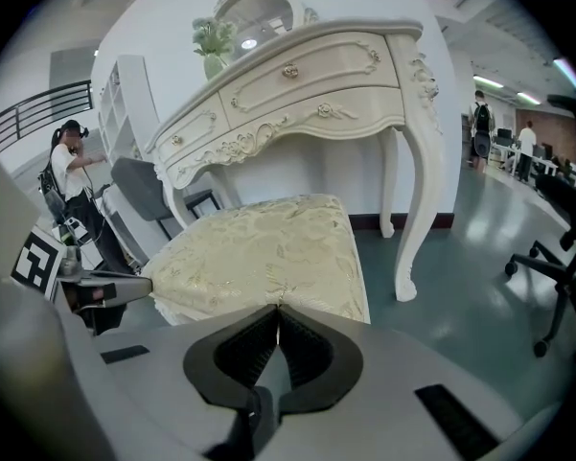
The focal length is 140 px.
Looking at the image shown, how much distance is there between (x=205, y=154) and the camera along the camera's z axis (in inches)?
15.12

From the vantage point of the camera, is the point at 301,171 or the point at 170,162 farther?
the point at 301,171

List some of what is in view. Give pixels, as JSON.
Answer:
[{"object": "black office chair", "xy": [564, 272]}]

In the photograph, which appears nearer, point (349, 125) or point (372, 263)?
point (349, 125)

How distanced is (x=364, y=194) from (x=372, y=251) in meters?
0.30

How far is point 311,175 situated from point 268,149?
0.27 meters

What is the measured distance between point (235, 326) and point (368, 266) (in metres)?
0.68

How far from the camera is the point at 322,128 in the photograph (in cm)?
25.5

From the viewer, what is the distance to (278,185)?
2.738 ft

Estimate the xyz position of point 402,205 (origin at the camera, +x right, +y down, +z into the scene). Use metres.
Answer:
(0.614, -0.135, 0.665)

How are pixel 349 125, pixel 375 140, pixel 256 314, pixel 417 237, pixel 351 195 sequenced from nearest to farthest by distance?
1. pixel 256 314
2. pixel 349 125
3. pixel 417 237
4. pixel 375 140
5. pixel 351 195

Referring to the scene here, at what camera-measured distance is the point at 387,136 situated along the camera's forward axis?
44.6 centimetres

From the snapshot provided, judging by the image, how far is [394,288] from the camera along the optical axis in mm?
490

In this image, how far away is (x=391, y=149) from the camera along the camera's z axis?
47.3 centimetres

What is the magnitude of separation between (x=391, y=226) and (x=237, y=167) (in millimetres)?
947

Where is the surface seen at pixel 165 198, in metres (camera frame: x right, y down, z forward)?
(-0.612, -0.160, 0.587)

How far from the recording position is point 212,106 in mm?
299

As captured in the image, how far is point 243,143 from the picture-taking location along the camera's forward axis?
33.4cm
